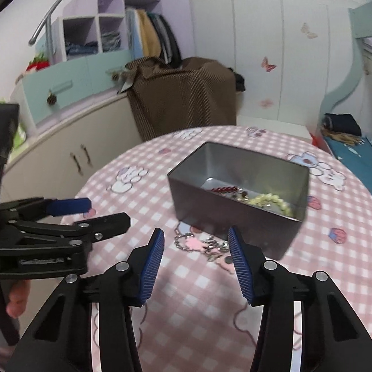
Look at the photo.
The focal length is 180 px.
[request] What is the Euclidean distance between the grey metal tin at <243, 206> and the round pink checked table at <198, 286>? Reply in plain English.
[reply] Just about 0.09m.
[request] Between the point at <222, 54> and the round pink checked table at <198, 286>, which is at greater depth? Reply in plain English.
[reply] It would be the point at <222, 54>.
[request] Give the depth of the point at <228, 275> relative to the camera. Reply in plain English.
[reply] Maybe 0.16m.
[request] Roughly how far is the point at <119, 222> from the point at <302, 69> in the actual scene? Reply in plain English.
[reply] roughly 1.61m
[request] How far is the point at <107, 171> from where the picture was taken? Reply in plain English.
[reply] About 0.34m.
[request] Depth of the point at <119, 222> from the viewer? Reply in plain English.
[reply] The camera is 0.14m from the point at <119, 222>.
